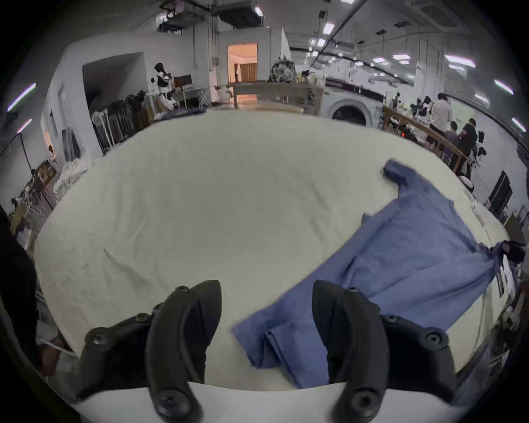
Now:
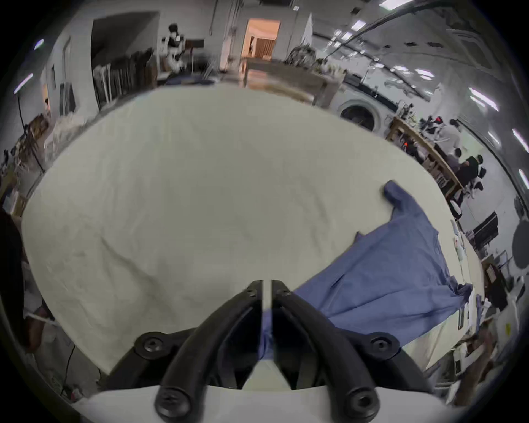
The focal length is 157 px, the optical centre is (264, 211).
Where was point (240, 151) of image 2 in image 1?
[233, 162]
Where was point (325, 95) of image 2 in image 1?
[314, 104]
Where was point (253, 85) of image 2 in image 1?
[244, 108]
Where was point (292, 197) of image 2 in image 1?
[286, 192]
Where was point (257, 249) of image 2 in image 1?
[253, 244]
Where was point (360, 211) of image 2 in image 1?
[362, 195]
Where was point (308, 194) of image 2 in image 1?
[303, 187]
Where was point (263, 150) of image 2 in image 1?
[255, 157]
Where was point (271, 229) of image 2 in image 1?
[267, 223]
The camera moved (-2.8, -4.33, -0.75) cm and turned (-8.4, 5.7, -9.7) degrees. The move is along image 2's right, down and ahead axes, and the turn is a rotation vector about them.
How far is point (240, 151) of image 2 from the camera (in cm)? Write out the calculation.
Match in image 1: (233, 162)
Lens distortion: small
With the camera's turn undone = (233, 162) rotated by (8.4, -5.7, 9.7) degrees = (226, 127)
Parallax in y = 127 - 151 = -24 px
Pixels from centre = 127 - 211 = -84 px
Depth = (focal length * move down - pixels from centre * move ahead) / parallax = (157 * (-4.33) - (-84) * (-0.75)) / (-24) = (-679.81 - 63) / (-24) = -742.81 / (-24) = 31.0 cm
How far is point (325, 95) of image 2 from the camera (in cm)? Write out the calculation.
Match in image 1: (314, 104)
Lens distortion: too large to triangulate
Depth by eye: about 113.4 cm
